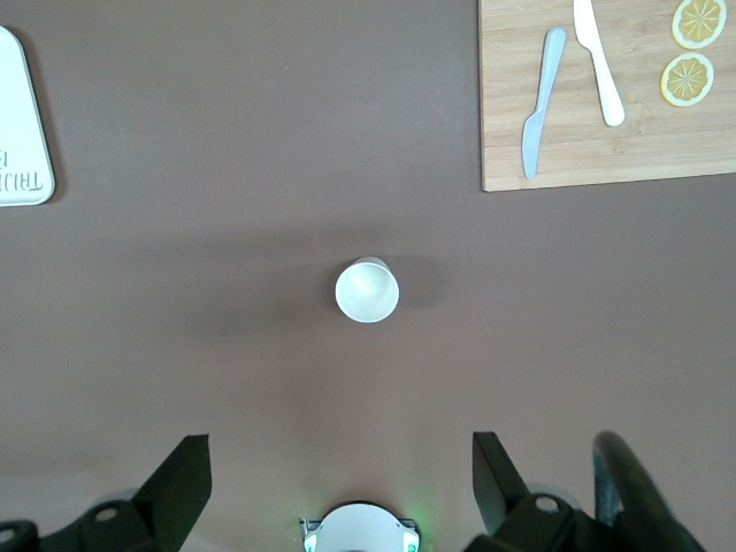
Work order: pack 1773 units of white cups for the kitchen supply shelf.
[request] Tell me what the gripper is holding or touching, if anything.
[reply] The gripper isn't holding or touching anything.
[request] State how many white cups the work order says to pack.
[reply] The work order says to pack 1773 units.
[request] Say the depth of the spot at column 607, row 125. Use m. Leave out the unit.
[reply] 0.546
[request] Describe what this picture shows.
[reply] Seen from above, a small white cup-like object stands on a grey-brown surface, with a wooden board bearing two knives and two citrus slices at the top right, part of a white object with lettering at the left, and black gripper parts and a rounded white object along the bottom edge.
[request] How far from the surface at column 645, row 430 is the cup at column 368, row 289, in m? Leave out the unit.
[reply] 0.473
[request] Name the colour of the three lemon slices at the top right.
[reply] There are only two lemon slices in view, not three, and they are yellow with pale rims.
